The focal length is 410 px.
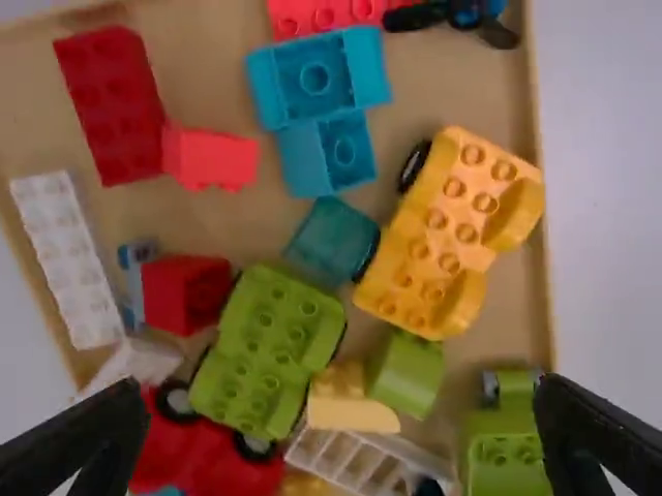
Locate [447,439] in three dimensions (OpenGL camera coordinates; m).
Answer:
(0.066, -0.115, -0.246)

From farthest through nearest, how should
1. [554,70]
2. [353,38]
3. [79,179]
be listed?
1. [79,179]
2. [554,70]
3. [353,38]

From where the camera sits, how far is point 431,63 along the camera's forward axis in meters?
0.18

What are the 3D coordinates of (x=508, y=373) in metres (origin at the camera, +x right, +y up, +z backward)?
(0.091, -0.066, -0.217)

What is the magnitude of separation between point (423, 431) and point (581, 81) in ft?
0.68

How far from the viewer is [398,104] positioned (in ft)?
0.62

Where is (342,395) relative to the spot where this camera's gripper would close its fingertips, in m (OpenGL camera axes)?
(0.001, -0.038, -0.109)

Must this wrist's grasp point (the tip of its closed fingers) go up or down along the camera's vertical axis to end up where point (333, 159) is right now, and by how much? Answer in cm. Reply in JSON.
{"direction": "up", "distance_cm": 7.5}

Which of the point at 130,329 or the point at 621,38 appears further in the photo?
the point at 130,329

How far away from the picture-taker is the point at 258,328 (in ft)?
0.67

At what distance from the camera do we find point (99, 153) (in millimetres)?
182

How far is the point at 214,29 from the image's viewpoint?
0.18m

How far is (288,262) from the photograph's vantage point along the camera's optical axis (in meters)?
0.20

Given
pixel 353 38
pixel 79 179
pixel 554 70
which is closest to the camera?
pixel 353 38

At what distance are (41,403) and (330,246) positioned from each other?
21.8cm

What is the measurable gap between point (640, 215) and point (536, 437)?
12.5cm

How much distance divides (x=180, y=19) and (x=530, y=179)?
0.571ft

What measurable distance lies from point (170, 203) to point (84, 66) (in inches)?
2.72

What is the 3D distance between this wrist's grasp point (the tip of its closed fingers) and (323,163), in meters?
0.10

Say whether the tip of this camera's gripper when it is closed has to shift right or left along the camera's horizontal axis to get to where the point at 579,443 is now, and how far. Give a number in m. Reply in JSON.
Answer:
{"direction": "right", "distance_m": 0.047}

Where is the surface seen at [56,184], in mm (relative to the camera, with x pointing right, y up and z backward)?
(-142, 34, -201)

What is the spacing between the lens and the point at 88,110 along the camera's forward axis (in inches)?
6.97

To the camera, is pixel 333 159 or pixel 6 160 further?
pixel 6 160

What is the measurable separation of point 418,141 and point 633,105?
0.10m

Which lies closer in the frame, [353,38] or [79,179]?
[353,38]

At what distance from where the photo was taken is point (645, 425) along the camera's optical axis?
6.8 centimetres

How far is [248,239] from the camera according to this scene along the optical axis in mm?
213
